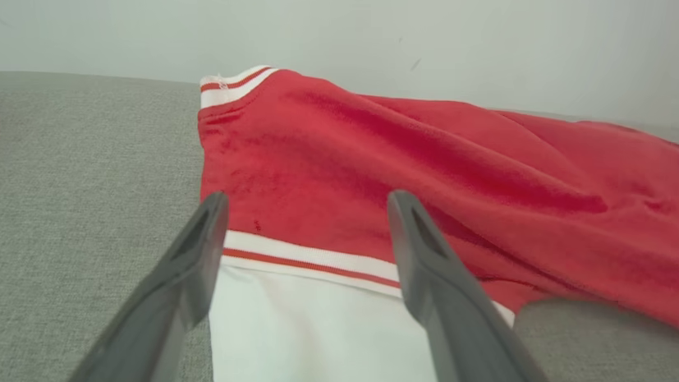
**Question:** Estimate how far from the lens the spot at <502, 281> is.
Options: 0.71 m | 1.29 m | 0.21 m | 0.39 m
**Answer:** 0.21 m

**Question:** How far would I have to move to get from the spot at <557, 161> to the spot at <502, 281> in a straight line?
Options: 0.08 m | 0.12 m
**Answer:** 0.12 m

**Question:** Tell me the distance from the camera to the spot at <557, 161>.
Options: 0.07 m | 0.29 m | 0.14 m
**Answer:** 0.29 m

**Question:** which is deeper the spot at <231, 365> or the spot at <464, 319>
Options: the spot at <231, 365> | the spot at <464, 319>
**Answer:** the spot at <231, 365>

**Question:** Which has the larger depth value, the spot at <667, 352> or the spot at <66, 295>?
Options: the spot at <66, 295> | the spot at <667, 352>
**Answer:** the spot at <667, 352>

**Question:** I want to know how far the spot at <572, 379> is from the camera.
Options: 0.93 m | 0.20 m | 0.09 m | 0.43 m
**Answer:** 0.20 m

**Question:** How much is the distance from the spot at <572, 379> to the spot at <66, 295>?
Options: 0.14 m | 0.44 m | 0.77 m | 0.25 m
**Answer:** 0.25 m

